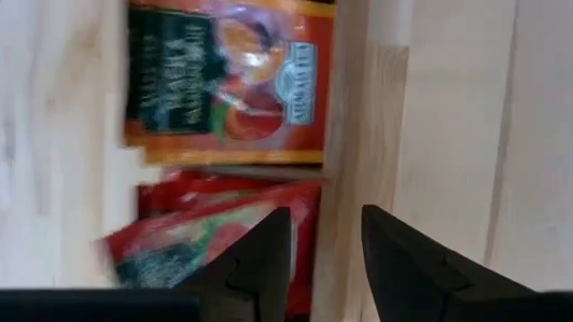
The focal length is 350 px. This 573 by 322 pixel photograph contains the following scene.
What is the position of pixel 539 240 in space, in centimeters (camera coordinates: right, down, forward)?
(11.4, 3.6, 15.3)

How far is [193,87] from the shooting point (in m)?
0.126

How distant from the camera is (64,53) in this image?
225 mm

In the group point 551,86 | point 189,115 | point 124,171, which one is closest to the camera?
point 189,115

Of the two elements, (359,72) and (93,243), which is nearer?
(359,72)

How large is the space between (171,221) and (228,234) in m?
0.021

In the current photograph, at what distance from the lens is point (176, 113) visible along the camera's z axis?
0.412 feet

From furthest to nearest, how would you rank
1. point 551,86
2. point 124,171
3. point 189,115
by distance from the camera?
point 124,171
point 551,86
point 189,115

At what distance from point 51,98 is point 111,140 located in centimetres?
5.4

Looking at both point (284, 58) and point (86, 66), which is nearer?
point (284, 58)

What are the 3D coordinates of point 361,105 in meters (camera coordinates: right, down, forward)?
(0.037, -0.028, 0.172)

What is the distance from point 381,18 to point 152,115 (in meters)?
0.116

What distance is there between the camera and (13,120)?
0.789ft

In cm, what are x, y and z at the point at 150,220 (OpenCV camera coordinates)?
(-5.0, 2.2, 12.8)

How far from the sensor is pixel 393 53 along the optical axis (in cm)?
16.7

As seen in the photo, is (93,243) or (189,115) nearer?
(189,115)

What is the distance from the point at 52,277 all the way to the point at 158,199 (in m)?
0.166

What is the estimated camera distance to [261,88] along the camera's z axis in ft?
0.439

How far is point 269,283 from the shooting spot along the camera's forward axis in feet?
0.231

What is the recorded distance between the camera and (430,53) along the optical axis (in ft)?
0.532

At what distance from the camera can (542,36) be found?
149 mm

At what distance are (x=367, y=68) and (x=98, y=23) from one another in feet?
0.545

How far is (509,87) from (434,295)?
13.2 centimetres
